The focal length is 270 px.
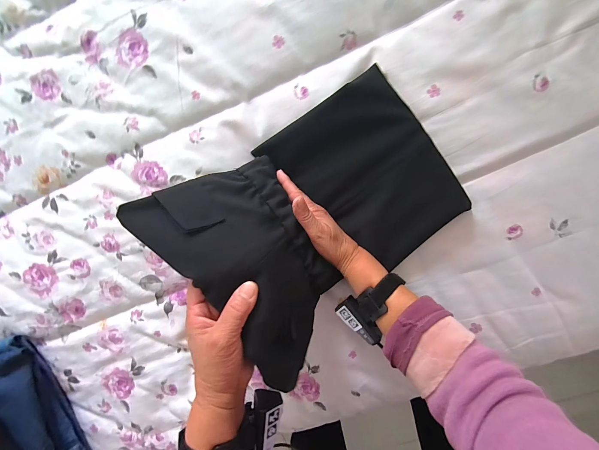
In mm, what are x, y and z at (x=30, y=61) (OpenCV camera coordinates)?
(-423, -257, 419)

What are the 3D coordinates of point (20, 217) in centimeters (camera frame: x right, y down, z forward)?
(-47.6, -1.3, 45.4)

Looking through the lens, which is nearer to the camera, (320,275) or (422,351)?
(422,351)

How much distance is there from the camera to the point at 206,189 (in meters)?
0.311

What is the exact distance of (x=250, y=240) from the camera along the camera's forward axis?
310mm

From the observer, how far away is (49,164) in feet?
1.432

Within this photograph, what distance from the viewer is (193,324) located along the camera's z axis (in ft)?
0.851

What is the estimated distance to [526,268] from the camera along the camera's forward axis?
39.1cm

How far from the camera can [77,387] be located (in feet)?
1.609

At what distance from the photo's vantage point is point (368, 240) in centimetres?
38.1

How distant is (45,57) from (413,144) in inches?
22.57

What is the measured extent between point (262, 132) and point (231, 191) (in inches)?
4.99

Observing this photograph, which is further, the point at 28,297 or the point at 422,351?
the point at 28,297

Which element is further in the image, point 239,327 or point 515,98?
point 515,98

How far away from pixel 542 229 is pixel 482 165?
125mm

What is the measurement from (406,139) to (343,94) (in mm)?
105

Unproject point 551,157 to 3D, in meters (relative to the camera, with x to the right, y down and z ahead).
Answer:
(0.351, -0.094, 0.372)

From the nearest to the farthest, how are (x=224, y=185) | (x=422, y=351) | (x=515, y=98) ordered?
(x=422, y=351), (x=224, y=185), (x=515, y=98)

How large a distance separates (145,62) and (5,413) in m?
0.590

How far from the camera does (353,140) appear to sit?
0.367 meters

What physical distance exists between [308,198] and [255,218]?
0.284ft

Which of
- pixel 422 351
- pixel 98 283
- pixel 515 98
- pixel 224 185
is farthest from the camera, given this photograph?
pixel 98 283

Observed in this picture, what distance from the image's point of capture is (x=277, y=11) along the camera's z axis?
371 mm
